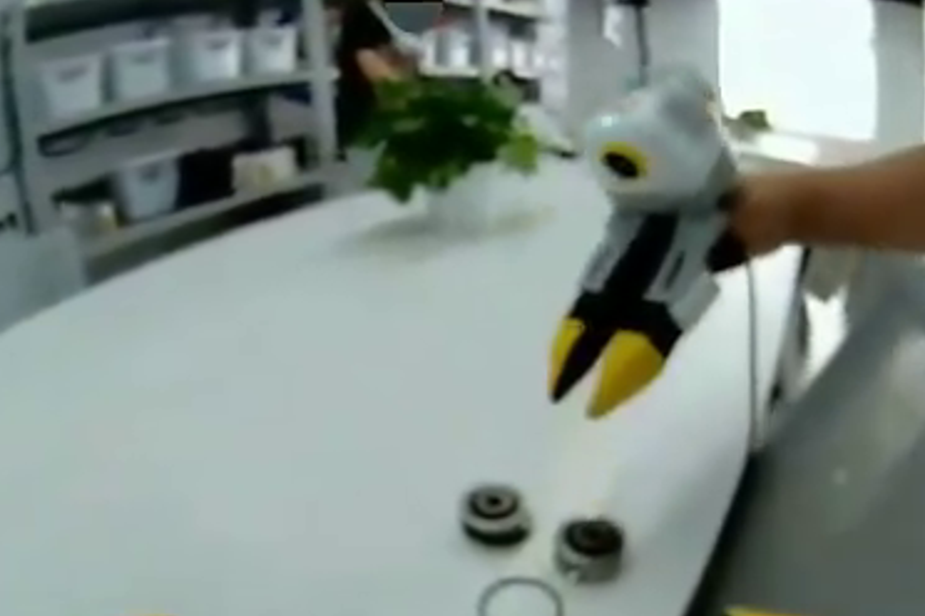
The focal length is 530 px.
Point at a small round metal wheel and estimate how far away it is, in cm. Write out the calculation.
Pixel: (498, 520)
Endpoints: (461, 516), (528, 516)
Size in pixels = 528 - 461 = 67 px
Real size ≈ 4.0 cm
Distance = focal length · real size / size in pixels = 530 · 4.0 / 67 = 31.6 cm
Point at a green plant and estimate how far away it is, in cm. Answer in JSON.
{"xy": [436, 130], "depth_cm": 83.2}
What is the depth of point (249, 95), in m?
2.497
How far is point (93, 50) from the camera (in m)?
1.772
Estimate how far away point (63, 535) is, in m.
0.326
